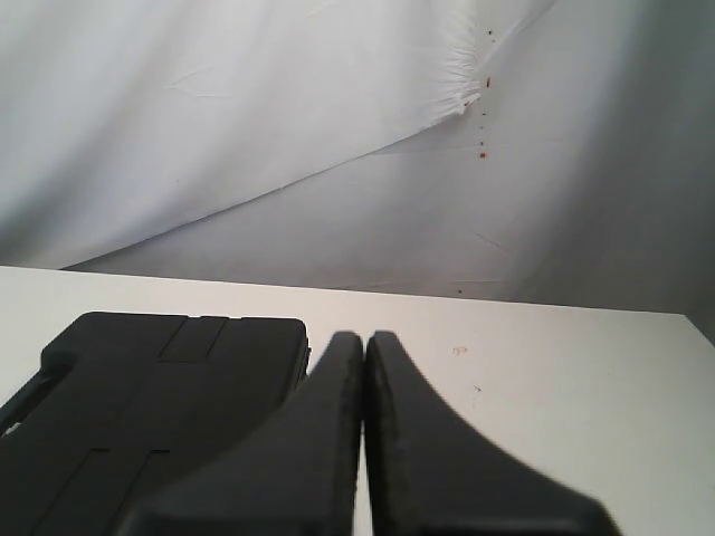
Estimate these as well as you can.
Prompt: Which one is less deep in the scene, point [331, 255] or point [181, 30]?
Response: Between point [181, 30] and point [331, 255], the nearer to the camera turns out to be point [181, 30].

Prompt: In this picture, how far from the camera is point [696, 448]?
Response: Point [696, 448] has a depth from the camera of 18.2 in.

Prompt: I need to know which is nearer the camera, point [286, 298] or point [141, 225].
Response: Point [286, 298] and point [141, 225] differ in depth, and the closer of them is point [286, 298].

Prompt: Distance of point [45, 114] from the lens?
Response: The estimated depth of point [45, 114] from the camera is 34.1 in.

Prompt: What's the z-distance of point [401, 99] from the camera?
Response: In this image, the depth of point [401, 99] is roughly 33.2 in.

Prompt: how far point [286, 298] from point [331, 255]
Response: The actual distance between point [286, 298] and point [331, 255] is close to 11.3 in.

